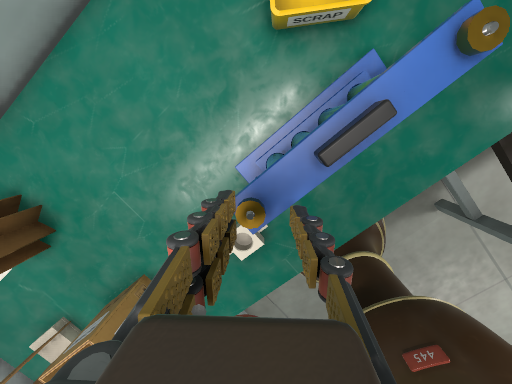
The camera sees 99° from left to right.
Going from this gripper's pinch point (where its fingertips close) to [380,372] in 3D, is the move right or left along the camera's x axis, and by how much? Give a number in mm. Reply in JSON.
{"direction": "right", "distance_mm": 30}

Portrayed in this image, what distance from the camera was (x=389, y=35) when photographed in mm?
314

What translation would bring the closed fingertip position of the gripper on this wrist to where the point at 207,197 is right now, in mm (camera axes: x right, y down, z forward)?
(-93, -16, 227)

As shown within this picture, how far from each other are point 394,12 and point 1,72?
584mm

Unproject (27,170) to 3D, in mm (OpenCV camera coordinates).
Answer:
(-416, -39, 396)

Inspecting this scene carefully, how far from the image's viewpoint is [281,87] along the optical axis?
13.37 inches

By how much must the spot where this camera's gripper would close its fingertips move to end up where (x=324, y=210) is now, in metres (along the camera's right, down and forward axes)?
(0.118, 0.008, 0.224)

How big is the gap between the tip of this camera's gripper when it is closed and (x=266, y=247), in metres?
0.262

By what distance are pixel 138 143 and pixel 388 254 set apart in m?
1.416

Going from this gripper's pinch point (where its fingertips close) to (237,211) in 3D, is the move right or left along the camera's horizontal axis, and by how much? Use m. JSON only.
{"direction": "left", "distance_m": 0.023}

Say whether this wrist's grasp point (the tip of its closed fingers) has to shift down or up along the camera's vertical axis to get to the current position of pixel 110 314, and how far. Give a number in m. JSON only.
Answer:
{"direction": "down", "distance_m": 0.170}

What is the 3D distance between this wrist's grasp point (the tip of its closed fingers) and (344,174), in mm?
258

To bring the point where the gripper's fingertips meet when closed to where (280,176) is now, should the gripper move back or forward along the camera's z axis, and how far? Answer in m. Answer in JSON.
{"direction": "forward", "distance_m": 0.048}

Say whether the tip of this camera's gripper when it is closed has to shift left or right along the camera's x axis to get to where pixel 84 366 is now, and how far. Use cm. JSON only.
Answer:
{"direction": "left", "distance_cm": 4.2}

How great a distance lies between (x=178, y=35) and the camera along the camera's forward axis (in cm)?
32.7

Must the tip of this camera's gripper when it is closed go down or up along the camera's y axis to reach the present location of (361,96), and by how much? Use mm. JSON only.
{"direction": "up", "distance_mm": 110}

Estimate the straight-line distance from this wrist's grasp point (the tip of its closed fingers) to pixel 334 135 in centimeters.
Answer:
10.6

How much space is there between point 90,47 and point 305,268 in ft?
1.457

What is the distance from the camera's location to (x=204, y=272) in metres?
0.122

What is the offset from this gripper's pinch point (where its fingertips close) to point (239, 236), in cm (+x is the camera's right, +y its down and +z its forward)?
(-3.6, 5.8, 24.1)
